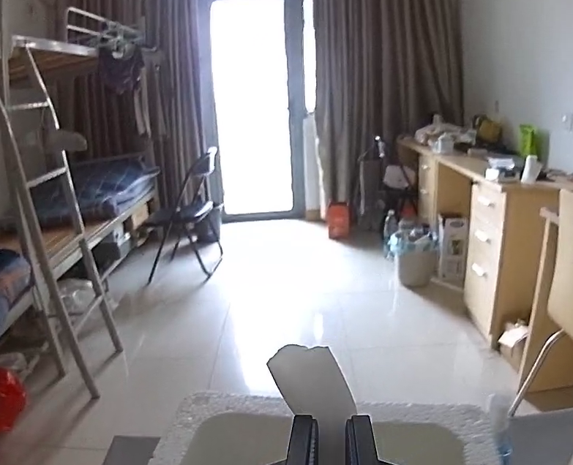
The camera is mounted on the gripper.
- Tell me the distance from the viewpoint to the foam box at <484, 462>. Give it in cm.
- 18 cm
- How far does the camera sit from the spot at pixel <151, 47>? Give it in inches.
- 130 in
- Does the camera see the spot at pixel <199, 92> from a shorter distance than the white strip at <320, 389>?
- no
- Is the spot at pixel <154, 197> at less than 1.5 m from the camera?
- no
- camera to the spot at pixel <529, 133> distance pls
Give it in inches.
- 87 in
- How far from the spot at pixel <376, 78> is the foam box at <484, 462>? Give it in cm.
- 357 cm
